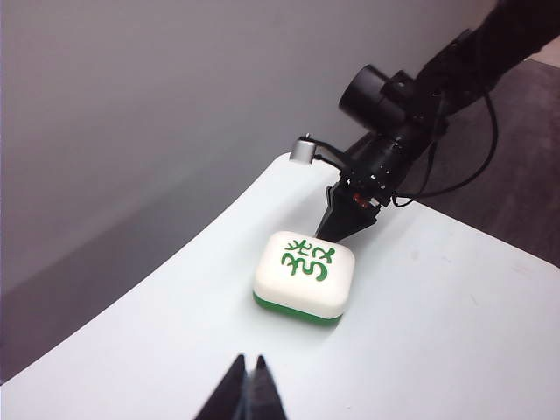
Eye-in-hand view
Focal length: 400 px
Counting only the direction the gripper points, the block is ahead of the jaw tips by 28 cm.
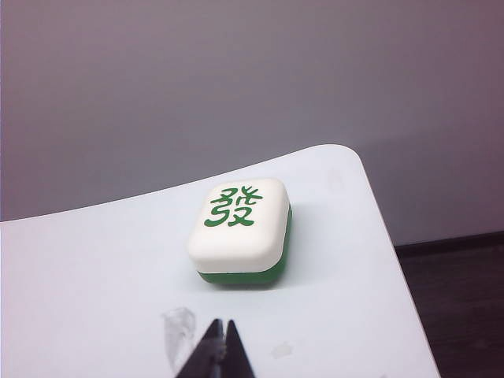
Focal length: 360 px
Counting only the direction the gripper points, the block is ahead of the jaw tips by 18 cm.
